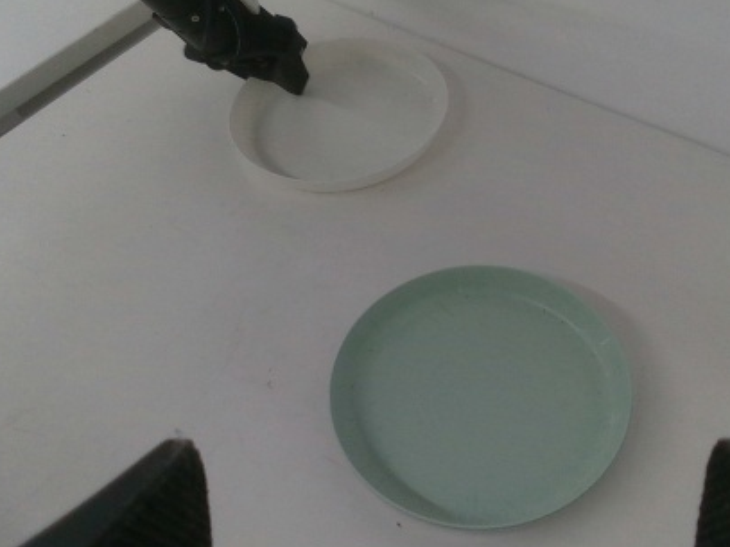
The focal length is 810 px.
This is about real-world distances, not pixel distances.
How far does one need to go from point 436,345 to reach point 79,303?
265 millimetres

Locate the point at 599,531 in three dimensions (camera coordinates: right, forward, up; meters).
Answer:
(0.133, 0.452, -0.146)

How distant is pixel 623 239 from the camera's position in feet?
1.889

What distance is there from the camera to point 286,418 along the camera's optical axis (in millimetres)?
524

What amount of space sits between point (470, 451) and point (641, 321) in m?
0.148

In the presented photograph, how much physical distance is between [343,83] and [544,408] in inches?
14.10

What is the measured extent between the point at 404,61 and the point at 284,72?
10.9 centimetres

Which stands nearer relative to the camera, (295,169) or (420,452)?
(420,452)

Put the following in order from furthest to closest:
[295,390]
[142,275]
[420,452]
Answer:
[142,275]
[295,390]
[420,452]

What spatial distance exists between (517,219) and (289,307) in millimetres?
180

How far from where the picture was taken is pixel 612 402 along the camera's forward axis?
49.7 centimetres

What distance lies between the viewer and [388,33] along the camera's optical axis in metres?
0.768

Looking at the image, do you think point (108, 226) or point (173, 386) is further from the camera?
point (108, 226)

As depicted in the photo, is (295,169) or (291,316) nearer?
(291,316)

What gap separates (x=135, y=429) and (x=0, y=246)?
0.218 m

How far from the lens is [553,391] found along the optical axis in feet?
1.665

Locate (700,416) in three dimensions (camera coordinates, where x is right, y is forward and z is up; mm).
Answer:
(206, 488, -88)

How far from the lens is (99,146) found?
2.344 feet

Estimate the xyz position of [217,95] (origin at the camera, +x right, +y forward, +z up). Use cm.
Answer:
(-13.1, 73.7, 15.8)

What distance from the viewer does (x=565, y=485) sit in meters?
0.469

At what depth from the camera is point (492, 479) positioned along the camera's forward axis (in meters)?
0.477

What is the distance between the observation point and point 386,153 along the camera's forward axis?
0.660 m

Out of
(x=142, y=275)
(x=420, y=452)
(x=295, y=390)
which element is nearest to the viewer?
(x=420, y=452)
